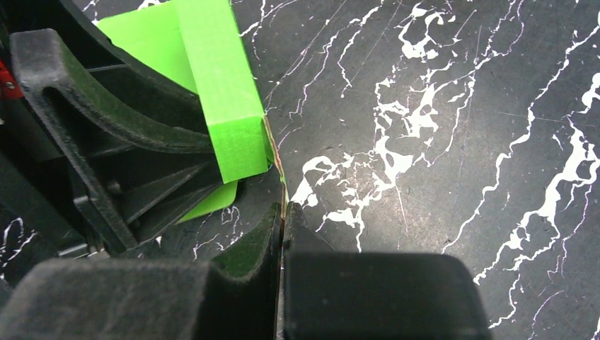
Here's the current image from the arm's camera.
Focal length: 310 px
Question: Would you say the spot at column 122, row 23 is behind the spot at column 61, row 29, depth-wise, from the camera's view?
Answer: Yes.

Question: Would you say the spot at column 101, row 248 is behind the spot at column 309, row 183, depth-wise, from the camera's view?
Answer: No.

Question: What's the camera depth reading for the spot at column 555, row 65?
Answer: 0.206 m.

